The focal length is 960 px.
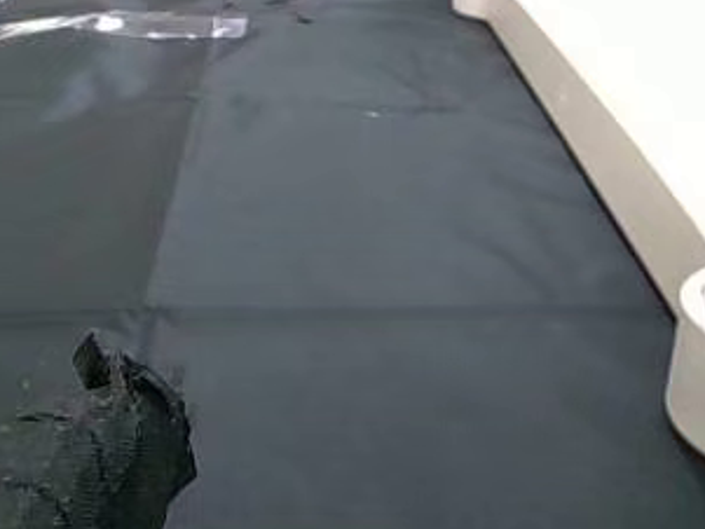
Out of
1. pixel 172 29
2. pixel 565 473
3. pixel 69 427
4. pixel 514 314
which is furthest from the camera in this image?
pixel 172 29

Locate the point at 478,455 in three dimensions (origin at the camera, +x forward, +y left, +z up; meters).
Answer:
(0.237, -0.032, -0.048)

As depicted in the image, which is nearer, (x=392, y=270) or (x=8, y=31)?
(x=392, y=270)

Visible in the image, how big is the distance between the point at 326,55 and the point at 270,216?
213mm

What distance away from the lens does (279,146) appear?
427 mm

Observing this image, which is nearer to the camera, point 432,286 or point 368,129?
point 432,286

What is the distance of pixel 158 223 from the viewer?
35.8cm

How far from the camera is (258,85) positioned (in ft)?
1.636

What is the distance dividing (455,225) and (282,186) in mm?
75

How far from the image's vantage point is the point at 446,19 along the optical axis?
0.637 m

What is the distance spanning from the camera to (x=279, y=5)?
25.50 inches

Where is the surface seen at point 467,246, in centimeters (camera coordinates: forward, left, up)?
(34.2, -4.2, 0.6)

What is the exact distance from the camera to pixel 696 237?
0.920ft

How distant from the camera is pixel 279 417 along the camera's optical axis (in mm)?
253

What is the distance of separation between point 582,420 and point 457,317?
2.41 inches

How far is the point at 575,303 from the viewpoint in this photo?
30.7cm

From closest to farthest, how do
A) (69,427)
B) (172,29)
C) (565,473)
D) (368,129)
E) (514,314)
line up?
1. (69,427)
2. (565,473)
3. (514,314)
4. (368,129)
5. (172,29)

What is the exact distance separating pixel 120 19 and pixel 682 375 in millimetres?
455

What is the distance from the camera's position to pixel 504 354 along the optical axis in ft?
0.913

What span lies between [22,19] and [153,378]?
1.804 feet

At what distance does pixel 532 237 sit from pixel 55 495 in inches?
11.43

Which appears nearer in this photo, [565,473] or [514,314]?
[565,473]

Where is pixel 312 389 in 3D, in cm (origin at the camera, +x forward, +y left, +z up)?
(26.4, 1.0, -3.4)
